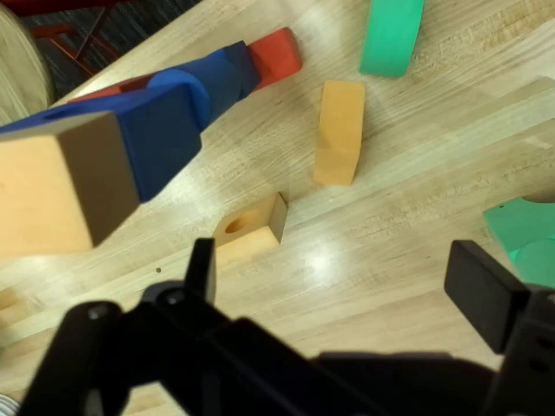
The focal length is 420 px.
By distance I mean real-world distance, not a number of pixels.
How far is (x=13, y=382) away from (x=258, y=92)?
0.627m

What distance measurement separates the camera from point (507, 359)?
0.088 m

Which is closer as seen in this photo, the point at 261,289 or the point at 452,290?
the point at 452,290

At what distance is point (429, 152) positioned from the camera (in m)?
0.411

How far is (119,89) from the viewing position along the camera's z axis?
222mm

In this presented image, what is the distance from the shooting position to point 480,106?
388mm

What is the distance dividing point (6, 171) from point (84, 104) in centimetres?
8.1

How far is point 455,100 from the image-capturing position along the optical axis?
0.388 meters

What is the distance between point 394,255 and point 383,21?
240 millimetres

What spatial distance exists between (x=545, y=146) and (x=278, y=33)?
0.857 ft

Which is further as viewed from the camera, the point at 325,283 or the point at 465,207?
the point at 325,283

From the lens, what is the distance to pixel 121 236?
49.8 cm

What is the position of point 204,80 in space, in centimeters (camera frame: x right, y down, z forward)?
(-3.8, -6.7, 22.0)

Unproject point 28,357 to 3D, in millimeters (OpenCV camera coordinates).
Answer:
(-382, 230, 632)

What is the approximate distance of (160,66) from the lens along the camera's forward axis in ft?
1.320

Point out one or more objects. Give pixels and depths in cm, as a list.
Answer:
- orange triangular block (339, 132): 37.3 cm

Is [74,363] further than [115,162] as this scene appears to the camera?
No

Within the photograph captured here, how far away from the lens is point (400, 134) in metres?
0.407
